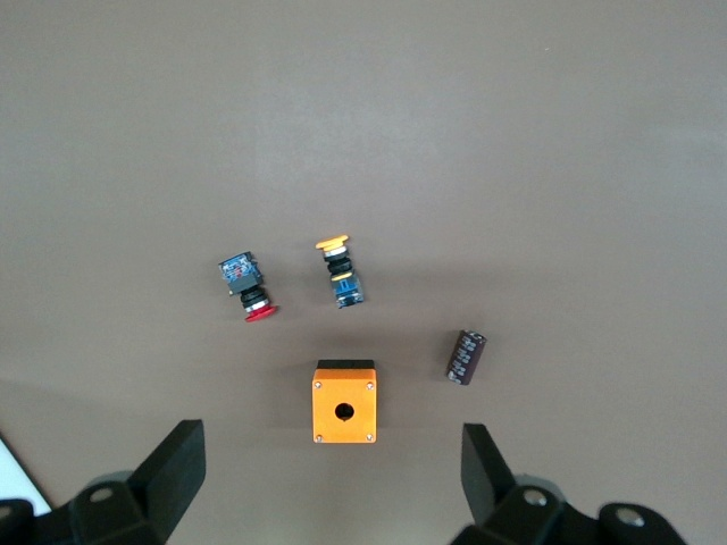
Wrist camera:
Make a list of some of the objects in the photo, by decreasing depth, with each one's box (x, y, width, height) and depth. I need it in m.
black cylindrical capacitor: [446, 330, 40, 55]; 0.530 m
orange box: [311, 360, 66, 83]; 0.498 m

